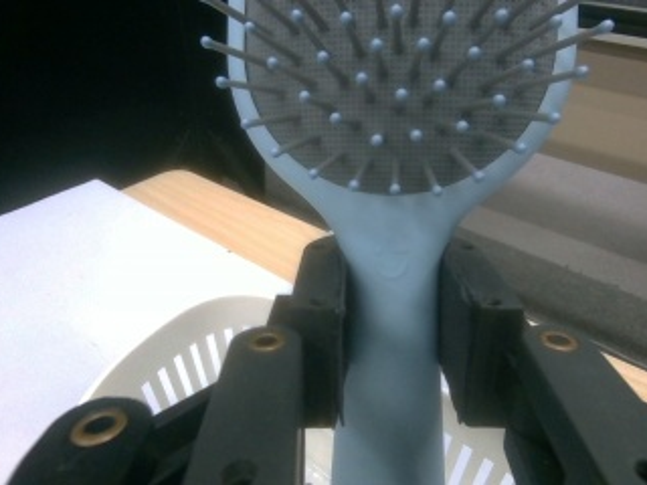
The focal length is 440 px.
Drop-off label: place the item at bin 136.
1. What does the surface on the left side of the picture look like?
It is a flat white surface with a light wood-coloured surface beside it.
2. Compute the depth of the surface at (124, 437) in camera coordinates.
2.3 in
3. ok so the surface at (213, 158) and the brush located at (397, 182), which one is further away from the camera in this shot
the surface at (213, 158)
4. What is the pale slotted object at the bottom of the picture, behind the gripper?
A plastic basket
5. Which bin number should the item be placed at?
The item should be placed at bin 136.
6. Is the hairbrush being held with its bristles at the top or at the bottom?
At the top
